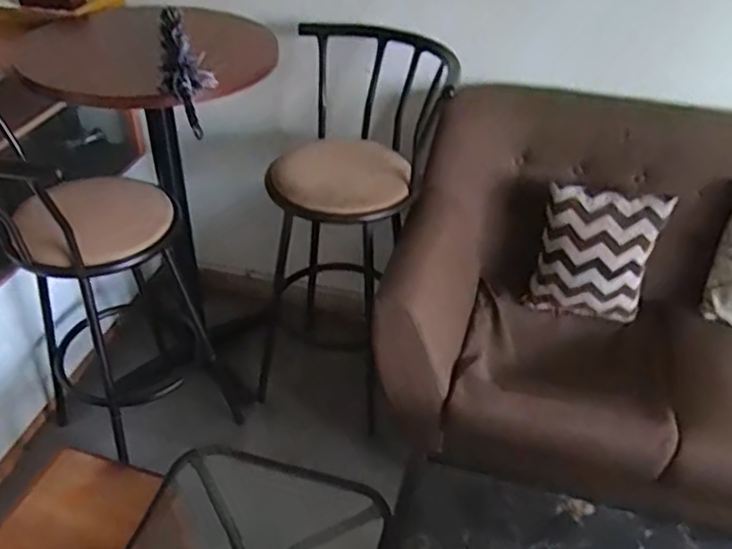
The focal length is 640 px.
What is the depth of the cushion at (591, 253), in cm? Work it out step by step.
Edges: (614, 190), (585, 316)
True span ≈ 32.7 cm
Span in pixels = √((614 − 585)² + (316 − 190)²) = 129 px
Depth = focal length × true span / span in pixels = 640 × 32.7 / 129 = 162.2 cm
